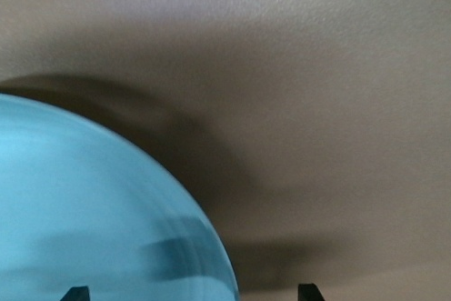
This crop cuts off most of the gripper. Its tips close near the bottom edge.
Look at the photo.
The gap from the gripper tips to the light blue plate at (45, 205) is around 7.9 cm.
